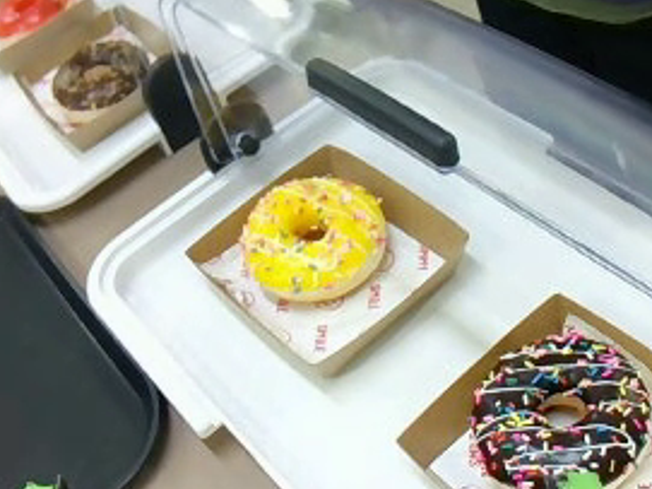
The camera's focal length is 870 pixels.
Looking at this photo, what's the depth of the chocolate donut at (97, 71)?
about 0.751 m
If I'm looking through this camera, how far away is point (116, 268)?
about 0.596 m
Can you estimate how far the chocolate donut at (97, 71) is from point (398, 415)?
about 0.439 m
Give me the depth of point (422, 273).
about 0.546 m
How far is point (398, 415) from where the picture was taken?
about 0.489 m
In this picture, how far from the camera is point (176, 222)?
about 0.611 m
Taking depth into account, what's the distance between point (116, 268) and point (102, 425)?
about 0.115 m
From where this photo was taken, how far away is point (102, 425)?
about 0.537 m
